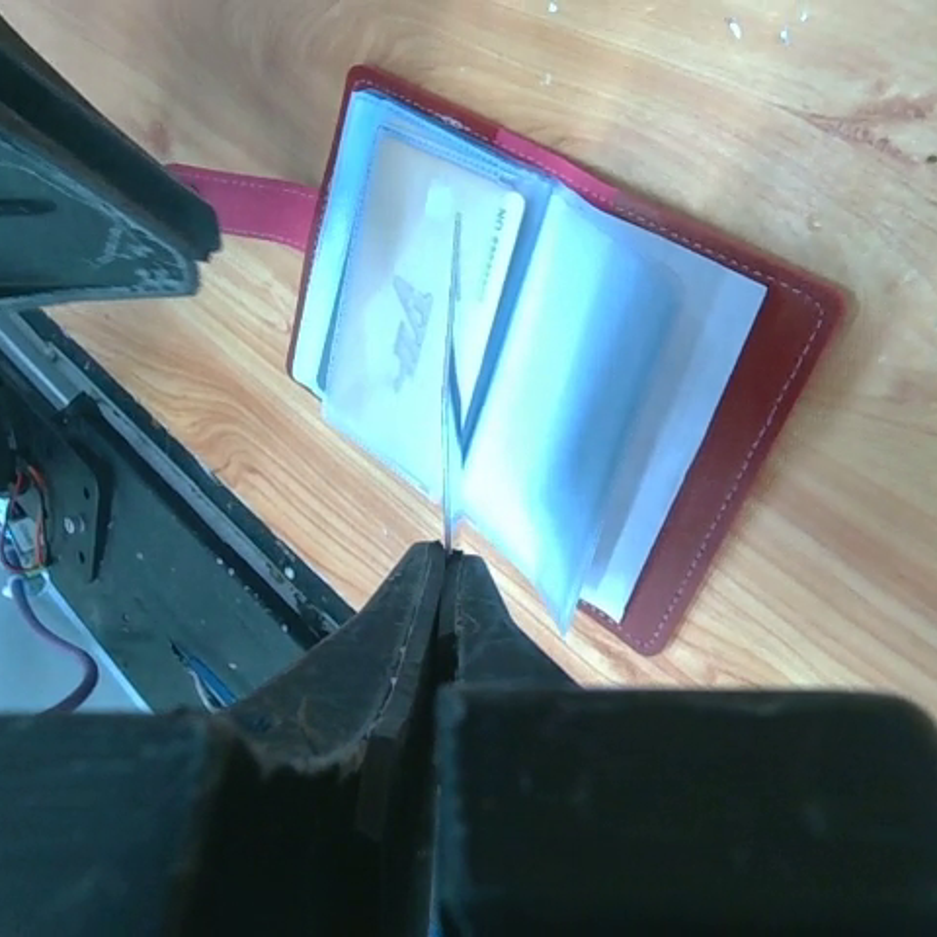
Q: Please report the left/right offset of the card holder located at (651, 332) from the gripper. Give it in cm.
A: Around 4.4 centimeters right.
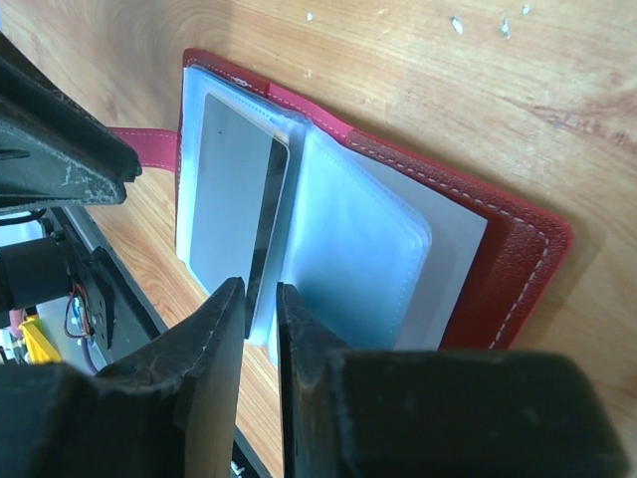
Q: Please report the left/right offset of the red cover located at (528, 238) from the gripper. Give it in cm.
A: Around 5.9 centimeters right.
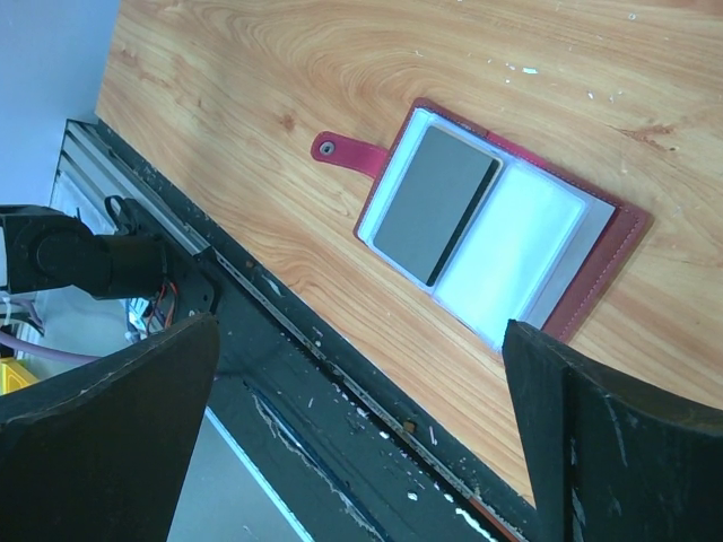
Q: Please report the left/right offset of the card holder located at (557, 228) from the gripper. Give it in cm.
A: Around 9.8 centimeters right.
